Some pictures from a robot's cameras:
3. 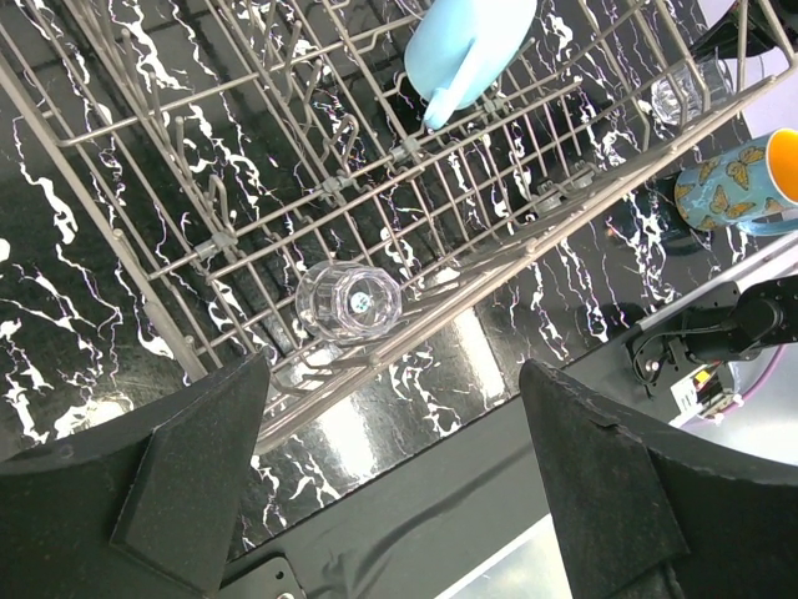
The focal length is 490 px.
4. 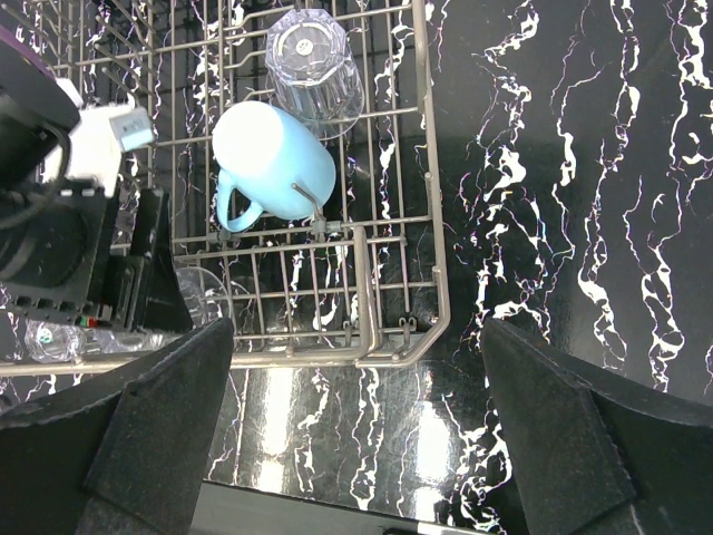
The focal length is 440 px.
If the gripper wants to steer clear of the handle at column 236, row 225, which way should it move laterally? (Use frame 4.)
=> right
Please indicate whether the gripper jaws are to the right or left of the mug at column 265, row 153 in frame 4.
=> right
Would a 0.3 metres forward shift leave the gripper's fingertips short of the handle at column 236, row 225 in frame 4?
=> no
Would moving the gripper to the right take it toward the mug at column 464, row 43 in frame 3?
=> yes
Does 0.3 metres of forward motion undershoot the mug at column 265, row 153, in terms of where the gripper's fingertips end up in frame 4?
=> no
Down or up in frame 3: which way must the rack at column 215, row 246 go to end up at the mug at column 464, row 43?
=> up
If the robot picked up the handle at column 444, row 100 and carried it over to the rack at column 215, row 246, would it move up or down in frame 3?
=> down
